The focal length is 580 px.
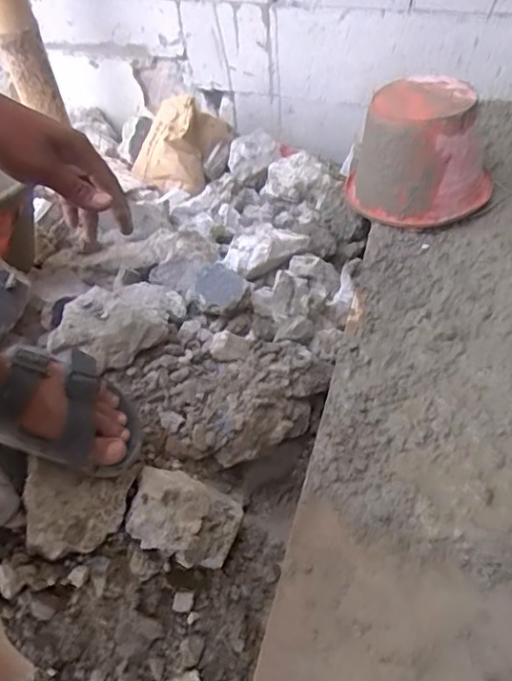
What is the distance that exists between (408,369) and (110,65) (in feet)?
4.051

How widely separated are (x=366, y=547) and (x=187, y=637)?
216mm

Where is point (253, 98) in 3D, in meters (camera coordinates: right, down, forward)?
(-0.008, -0.614, 1.495)

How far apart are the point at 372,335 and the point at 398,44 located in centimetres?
83.0

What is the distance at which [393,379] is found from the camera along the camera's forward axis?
77.1 centimetres

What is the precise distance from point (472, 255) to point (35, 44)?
40.20 inches

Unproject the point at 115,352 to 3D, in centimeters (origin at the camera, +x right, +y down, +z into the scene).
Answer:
(-17.0, 1.5, 69.5)

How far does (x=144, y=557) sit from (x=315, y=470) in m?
0.218

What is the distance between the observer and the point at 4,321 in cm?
69.5

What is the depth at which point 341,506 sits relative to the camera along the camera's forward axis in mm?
654

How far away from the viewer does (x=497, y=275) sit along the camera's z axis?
35.01 inches

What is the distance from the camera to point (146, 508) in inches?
22.97

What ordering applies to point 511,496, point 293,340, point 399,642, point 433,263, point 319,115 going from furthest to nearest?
1. point 319,115
2. point 433,263
3. point 293,340
4. point 511,496
5. point 399,642

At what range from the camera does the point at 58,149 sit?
485 mm

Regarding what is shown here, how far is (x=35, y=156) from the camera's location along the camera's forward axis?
18.64 inches

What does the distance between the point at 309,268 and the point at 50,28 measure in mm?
1126

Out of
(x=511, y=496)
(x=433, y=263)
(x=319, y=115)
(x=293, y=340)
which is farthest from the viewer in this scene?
(x=319, y=115)

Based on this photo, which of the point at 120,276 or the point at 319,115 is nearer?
the point at 120,276

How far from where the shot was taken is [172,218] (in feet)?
3.745

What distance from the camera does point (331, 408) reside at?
2.434 feet

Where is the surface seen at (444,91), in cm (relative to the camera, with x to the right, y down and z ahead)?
(29.9, -39.4, 94.2)

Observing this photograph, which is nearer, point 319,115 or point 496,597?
point 496,597

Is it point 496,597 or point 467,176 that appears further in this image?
point 467,176
